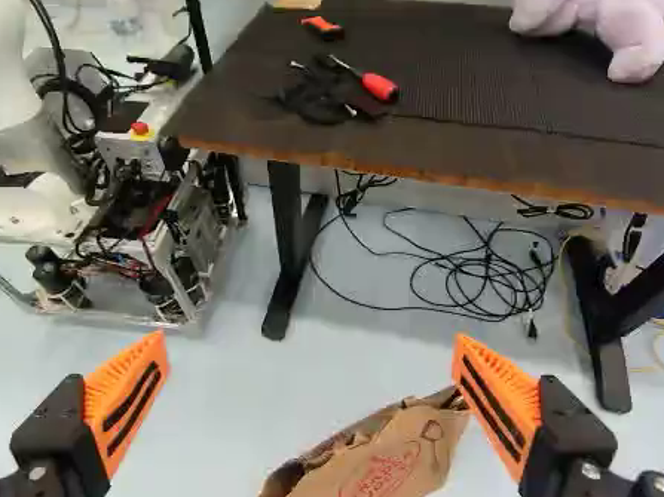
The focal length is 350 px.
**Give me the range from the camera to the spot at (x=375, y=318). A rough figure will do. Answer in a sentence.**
The spot at (x=375, y=318) lies at roughly 1044 mm from the camera.

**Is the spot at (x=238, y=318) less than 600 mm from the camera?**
No.

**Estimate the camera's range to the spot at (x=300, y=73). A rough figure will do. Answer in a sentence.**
The picture puts the spot at (x=300, y=73) at a depth of 610 mm.

